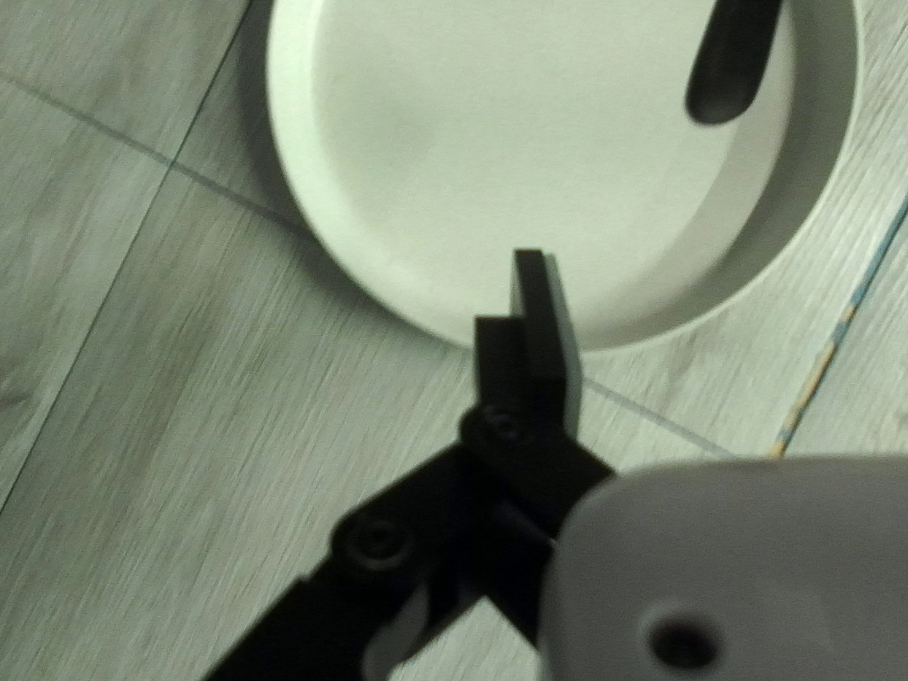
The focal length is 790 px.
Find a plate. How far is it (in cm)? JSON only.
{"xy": [490, 17], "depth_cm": 35.4}
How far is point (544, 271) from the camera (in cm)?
13.3
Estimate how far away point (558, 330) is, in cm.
12.0
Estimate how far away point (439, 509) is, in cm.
10.0
